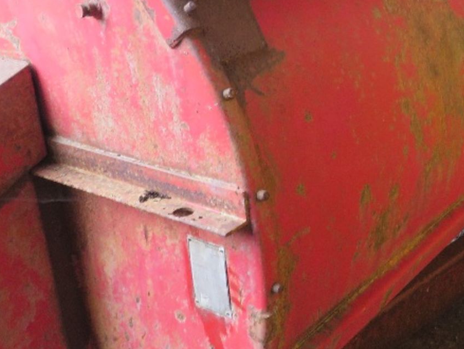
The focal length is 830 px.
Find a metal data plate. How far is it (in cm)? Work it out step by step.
Pixel: (209, 276)
Opposite edges: (197, 238), (219, 314)
Size in pixels = sqrt((219 - 197)^2 + (314 - 238)^2) = 79 px
Actual size ≈ 15.8 cm
Depth = focal length * actual size / size in pixels = 830 * 15.8 / 79 = 166.0 cm
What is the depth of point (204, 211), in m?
1.58
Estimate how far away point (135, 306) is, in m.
1.84
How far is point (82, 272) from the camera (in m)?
1.91
